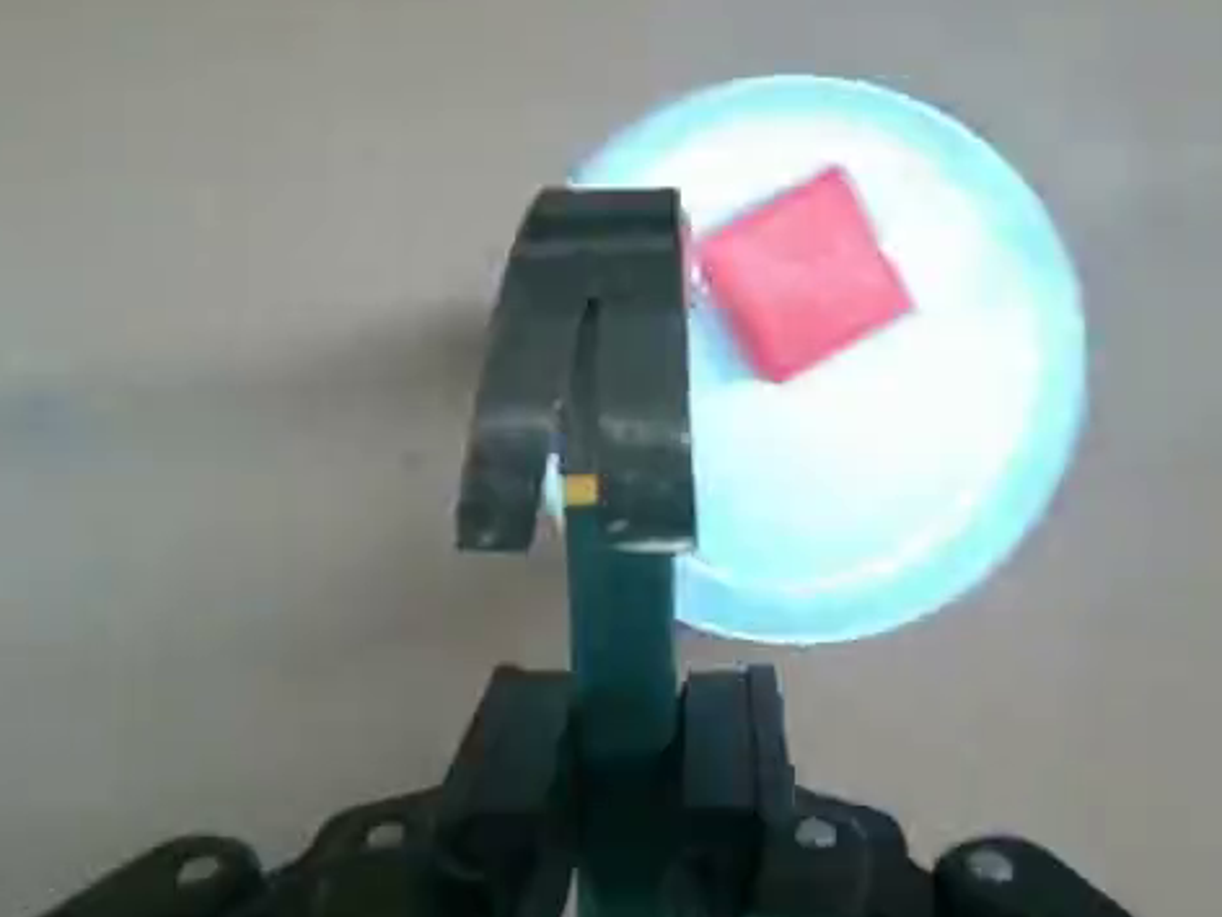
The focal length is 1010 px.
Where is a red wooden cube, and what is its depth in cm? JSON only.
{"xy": [801, 275], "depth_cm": 28.7}
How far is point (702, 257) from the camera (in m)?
0.290
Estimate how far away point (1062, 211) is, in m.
0.345
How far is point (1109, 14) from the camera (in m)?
0.340
